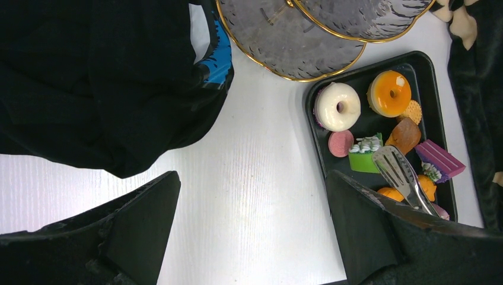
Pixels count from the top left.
Q1. The orange donut at [390, 93] sits toward which compass direction, west or east, if this photo was taken with the camera level and looking north?
A1. east

Q2. Which way should the white donut at [337, 110] be pushed to move it toward the middle of the photo, right or left?
A2. left

Q3. A person stands in front of the camera, facing it. Which of their hands, left or right, is nearer to the black cloth at [105, 105]?
A3. right

